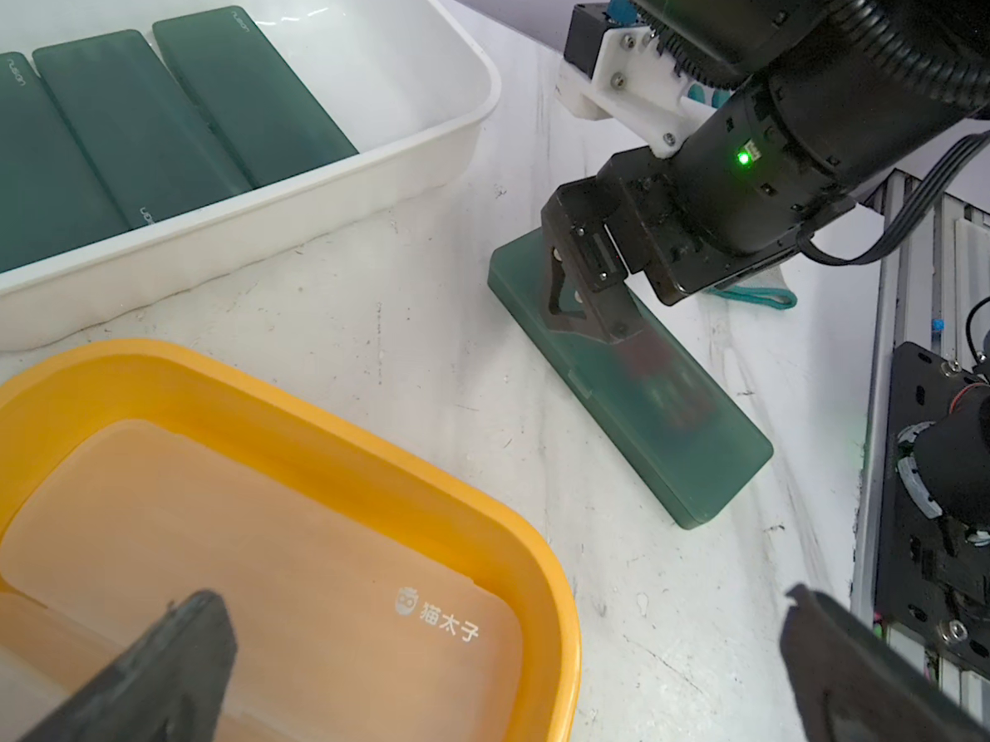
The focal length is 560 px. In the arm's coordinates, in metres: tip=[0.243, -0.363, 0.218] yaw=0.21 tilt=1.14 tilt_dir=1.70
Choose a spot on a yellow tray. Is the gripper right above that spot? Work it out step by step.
Yellow tray: pixel (232, 401)
Spot straight below the gripper: (444, 710)
Gap right in the image ≈ -0.103 m
Gap up in the image ≈ 0.101 m
Image right, in the arm's axes = (cos(yaw), sin(yaw)) = (cos(0.21), sin(0.21)) = (0.978, 0.208)
Image up, in the arm's axes = (-sin(yaw), cos(yaw)) = (-0.208, 0.978)
Move = gap right × image right + gap up × image up = -0.103 × (0.978, 0.208) + 0.101 × (-0.208, 0.978) = (-0.122, 0.077) m
Goal = tip + move = (0.243, -0.363) + (-0.122, 0.077) = (0.121, -0.286) m
Length of the move = √((-0.122)² + 0.077²) = 0.144 m
Lined up (within 0.02 m)? 0.144 ≥ 0.02, so no
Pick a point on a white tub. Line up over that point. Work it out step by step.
White tub: pixel (216, 257)
Spot straight below the gripper: (444, 710)
Gap right in the image ≈ -0.147 m
Gap up in the image ≈ 0.199 m
Image right, in the arm's axes = (cos(yaw), sin(yaw)) = (cos(0.21), sin(0.21)) = (0.978, 0.208)
Image up, in the arm's axes = (-sin(yaw), cos(yaw)) = (-0.208, 0.978)
Move = gap right × image right + gap up × image up = -0.147 × (0.978, 0.208) + 0.199 × (-0.208, 0.978) = (-0.185, 0.164) m
Goal = tip + move = (0.243, -0.363) + (-0.185, 0.164) = (0.058, -0.199) m
Length of the move = √((-0.185)² + 0.164²) = 0.247 m
Lined up to begin with (within 0.02 m)? 0.247 ≥ 0.02, so no
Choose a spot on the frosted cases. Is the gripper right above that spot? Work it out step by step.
Frosted cases: pixel (249, 548)
Spot straight below the gripper: (444, 710)
Gap right in the image ≈ -0.089 m
Gap up in the image ≈ 0.053 m
Image right, in the arm's axes = (cos(yaw), sin(yaw)) = (cos(0.21), sin(0.21)) = (0.978, 0.208)
Image up, in the arm's axes = (-sin(yaw), cos(yaw)) = (-0.208, 0.978)
Move = gap right × image right + gap up × image up = -0.089 × (0.978, 0.208) + 0.053 × (-0.208, 0.978) = (-0.098, 0.033) m
Goal = tip + move = (0.243, -0.363) + (-0.098, 0.033) = (0.145, -0.330) m
Length of the move = √((-0.098)² + 0.033²) = 0.103 m
Lined up (within 0.02 m)? 0.103 ≥ 0.02, so no
